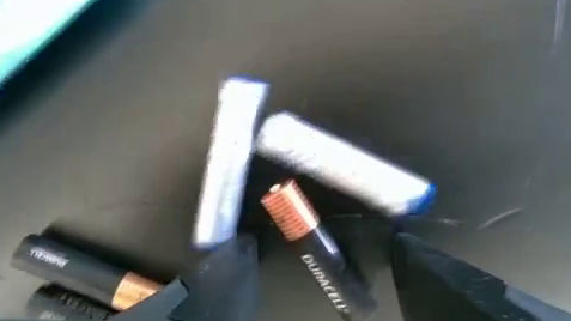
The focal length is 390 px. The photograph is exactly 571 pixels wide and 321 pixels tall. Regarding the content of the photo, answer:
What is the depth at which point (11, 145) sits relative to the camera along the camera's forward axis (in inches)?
4.26

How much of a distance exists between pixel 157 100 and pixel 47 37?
0.03 meters

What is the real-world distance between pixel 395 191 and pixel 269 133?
37 millimetres

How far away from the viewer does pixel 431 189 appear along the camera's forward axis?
0.10m

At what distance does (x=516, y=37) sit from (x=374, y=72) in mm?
36

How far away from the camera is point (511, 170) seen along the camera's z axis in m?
0.10

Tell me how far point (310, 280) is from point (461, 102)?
0.06 meters

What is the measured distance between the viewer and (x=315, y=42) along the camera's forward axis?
0.330ft

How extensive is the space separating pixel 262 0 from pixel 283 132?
3.3 cm

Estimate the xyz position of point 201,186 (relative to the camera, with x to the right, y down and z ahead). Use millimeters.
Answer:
(-23, 7, 108)

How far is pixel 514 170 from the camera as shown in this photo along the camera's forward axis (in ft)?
0.34

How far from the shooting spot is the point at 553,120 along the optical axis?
10.1 cm

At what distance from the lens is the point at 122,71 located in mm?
104

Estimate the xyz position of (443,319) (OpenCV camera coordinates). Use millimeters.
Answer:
(31, 31, 74)

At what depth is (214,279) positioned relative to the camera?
0.07m

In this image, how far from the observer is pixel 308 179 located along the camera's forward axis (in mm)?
105

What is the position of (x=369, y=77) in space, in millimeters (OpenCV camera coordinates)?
(22, -21, 101)
